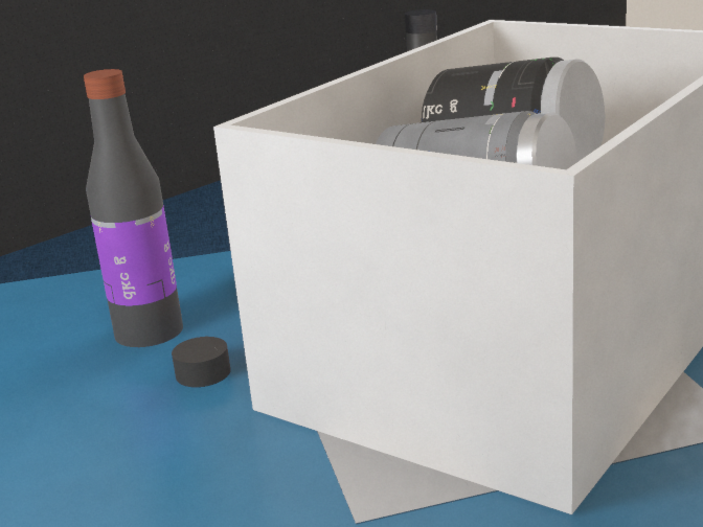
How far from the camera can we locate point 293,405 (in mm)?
746

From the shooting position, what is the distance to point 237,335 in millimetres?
894

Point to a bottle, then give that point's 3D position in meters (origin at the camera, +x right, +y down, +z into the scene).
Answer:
(129, 222), at (-0.181, -0.034, 0.843)

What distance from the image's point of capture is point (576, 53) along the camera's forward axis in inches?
36.06

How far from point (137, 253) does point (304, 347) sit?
0.694 feet

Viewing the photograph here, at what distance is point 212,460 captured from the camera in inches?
28.32

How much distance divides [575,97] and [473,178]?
0.203 m

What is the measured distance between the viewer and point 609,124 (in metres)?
0.922

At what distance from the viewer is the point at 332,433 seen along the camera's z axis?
732 mm

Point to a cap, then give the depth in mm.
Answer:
(201, 362), 807 mm

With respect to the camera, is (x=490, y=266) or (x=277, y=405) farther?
(x=277, y=405)

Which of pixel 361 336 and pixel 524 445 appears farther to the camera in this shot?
pixel 361 336

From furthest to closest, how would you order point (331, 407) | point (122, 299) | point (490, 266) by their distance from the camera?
point (122, 299)
point (331, 407)
point (490, 266)

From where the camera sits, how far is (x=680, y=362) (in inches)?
30.02

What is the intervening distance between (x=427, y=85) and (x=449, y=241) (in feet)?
1.009

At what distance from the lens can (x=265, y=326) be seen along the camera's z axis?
0.732 m

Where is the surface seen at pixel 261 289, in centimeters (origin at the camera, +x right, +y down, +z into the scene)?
(-6.3, 1.8, 72.0)

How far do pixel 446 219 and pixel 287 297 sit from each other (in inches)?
6.04

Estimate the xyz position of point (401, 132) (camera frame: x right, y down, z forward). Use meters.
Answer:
(0.036, -0.095, 0.745)
